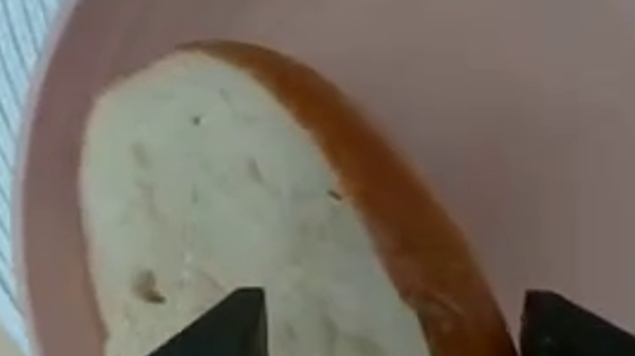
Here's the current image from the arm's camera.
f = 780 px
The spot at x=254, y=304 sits 9.8 cm from the camera.
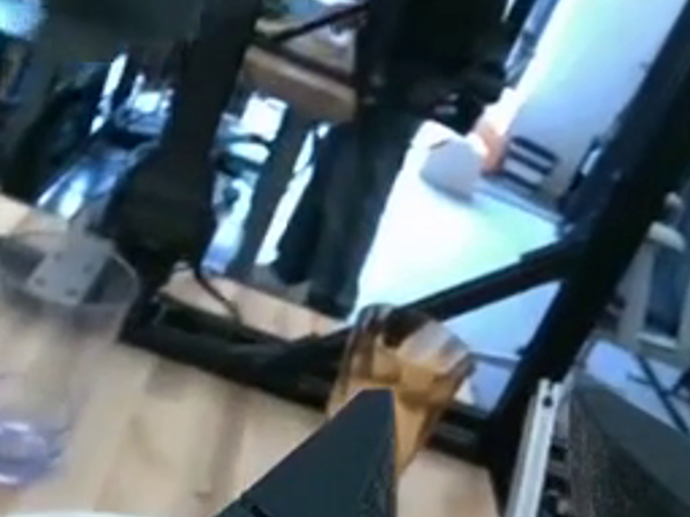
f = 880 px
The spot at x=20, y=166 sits 155.4 cm from the camera.
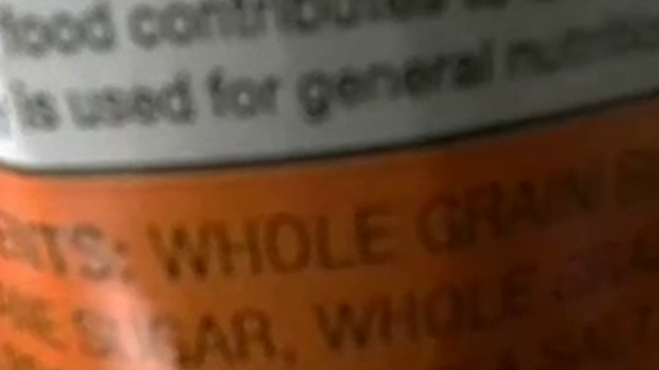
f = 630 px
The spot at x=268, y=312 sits 3.7 cm from the camera.
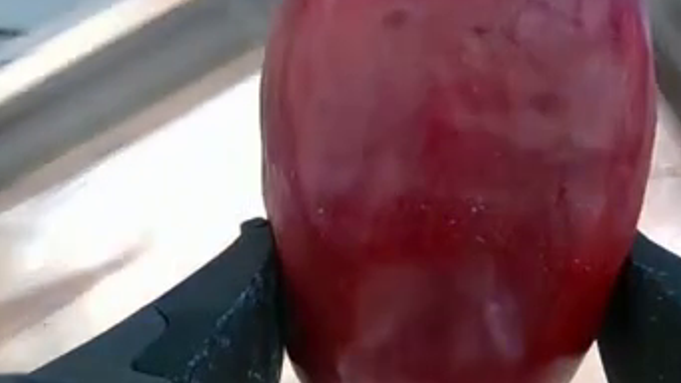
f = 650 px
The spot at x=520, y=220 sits 7.9 cm from the camera.
